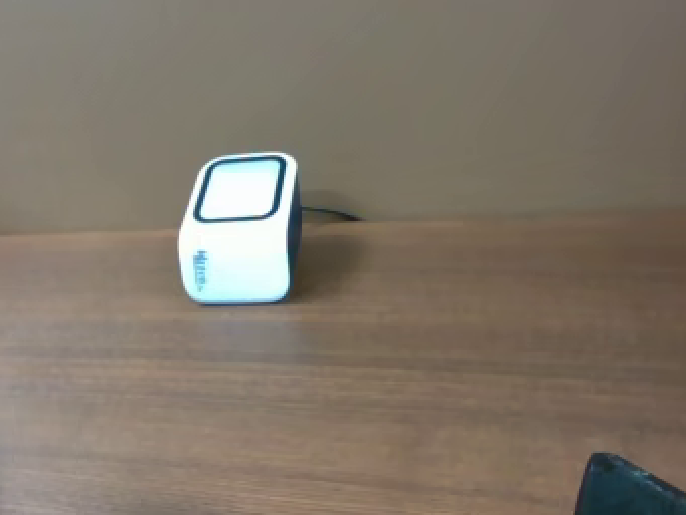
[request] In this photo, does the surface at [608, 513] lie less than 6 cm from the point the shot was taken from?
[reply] no
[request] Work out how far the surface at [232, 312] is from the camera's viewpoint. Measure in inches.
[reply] 20.3
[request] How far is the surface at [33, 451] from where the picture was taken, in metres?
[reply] 0.385
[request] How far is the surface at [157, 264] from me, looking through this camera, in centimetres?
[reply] 60.7
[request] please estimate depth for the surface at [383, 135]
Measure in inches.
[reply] 24.1
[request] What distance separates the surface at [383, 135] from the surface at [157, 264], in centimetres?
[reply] 24.4
